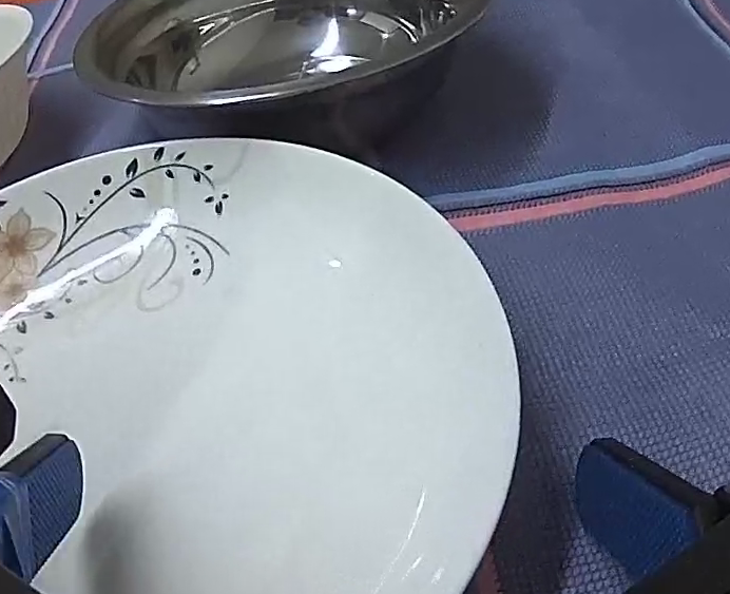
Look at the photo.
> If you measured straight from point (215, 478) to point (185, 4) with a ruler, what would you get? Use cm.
19.9 centimeters
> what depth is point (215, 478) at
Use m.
0.165 meters
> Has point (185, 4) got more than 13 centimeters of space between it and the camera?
Yep
